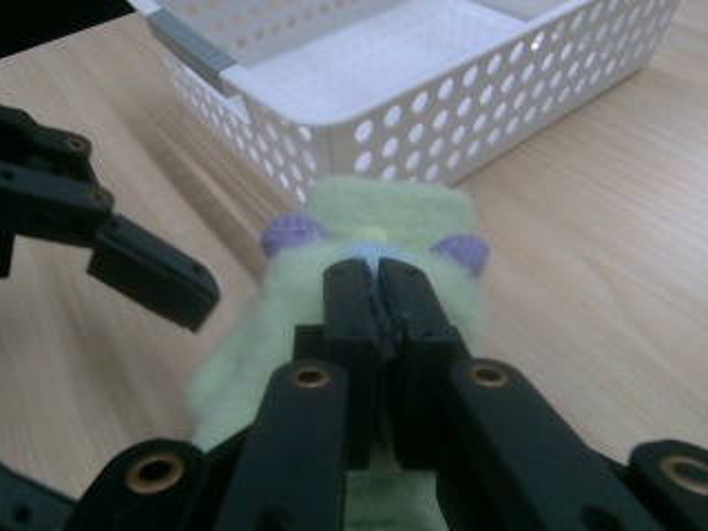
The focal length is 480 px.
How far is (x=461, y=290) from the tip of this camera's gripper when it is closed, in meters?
0.023

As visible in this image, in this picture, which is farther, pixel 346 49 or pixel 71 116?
pixel 346 49

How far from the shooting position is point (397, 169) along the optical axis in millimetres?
220

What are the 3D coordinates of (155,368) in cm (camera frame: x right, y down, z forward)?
(-8.6, 4.5, 20.4)

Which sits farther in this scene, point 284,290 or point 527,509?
point 284,290

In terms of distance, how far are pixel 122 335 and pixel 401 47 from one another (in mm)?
290

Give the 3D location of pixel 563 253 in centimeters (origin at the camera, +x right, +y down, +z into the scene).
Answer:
(10.0, -0.6, 23.8)

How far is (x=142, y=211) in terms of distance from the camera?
0.873 feet

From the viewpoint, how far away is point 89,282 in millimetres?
234

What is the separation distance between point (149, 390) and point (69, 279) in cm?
8.4

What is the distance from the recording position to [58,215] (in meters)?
0.128

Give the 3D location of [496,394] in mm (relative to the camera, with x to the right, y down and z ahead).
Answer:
(19, 18, 66)

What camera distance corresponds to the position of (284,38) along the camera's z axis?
367 mm

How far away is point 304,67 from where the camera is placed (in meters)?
0.357

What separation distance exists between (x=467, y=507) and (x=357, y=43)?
375 millimetres

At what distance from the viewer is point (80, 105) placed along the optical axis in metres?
0.338

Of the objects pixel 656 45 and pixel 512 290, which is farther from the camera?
pixel 656 45

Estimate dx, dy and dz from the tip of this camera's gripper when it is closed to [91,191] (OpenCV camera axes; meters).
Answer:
(-0.079, -0.028, 0.023)

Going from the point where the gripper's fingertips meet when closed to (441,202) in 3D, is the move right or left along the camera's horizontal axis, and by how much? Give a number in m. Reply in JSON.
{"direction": "right", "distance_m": 0.024}

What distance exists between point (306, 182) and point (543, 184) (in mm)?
134

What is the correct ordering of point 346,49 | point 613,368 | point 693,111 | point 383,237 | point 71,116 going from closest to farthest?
point 383,237, point 613,368, point 693,111, point 71,116, point 346,49

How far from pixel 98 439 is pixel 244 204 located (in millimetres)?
137

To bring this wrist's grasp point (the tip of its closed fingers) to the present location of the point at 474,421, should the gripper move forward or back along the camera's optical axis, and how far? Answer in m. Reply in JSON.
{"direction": "back", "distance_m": 0.051}

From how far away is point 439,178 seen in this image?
251 mm

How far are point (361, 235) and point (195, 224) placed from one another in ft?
0.508

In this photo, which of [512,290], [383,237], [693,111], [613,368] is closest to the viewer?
[383,237]

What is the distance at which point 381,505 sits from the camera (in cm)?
9.0
